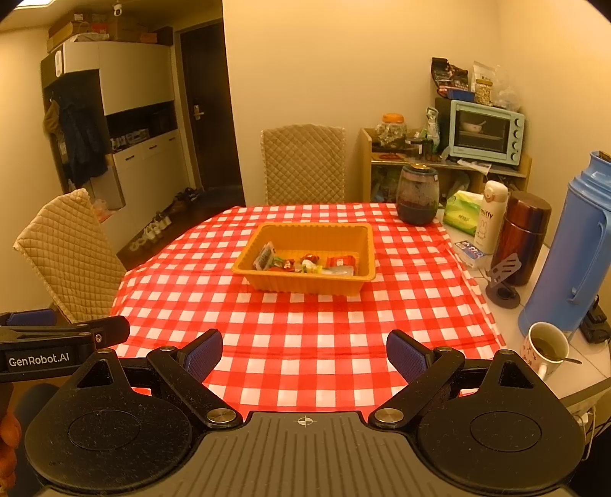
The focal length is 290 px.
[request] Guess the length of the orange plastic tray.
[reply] Around 11 in.
